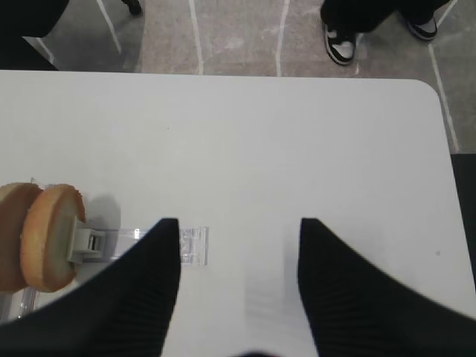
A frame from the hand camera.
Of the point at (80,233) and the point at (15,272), the point at (80,233) is lower.
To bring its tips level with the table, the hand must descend 257 millimeters.
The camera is 381 millimeters above the table.
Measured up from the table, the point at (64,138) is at 0 millimeters.
